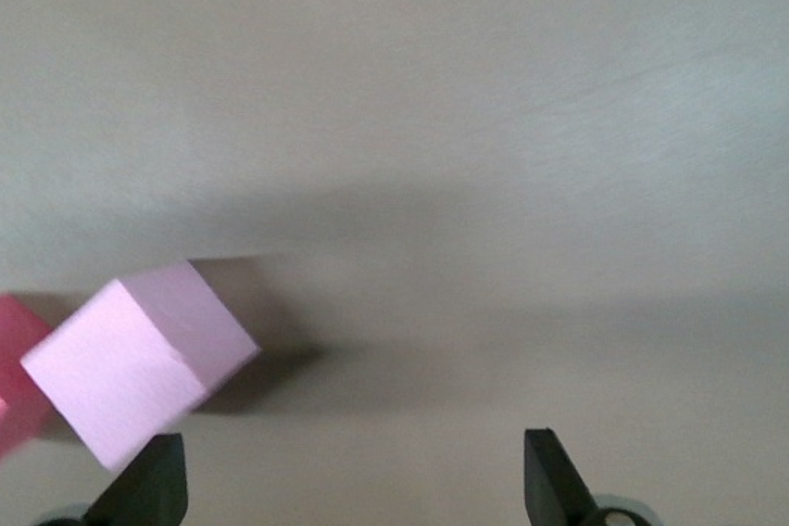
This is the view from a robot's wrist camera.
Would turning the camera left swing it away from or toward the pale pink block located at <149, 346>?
toward

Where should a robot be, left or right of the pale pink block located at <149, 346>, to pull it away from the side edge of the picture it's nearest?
right

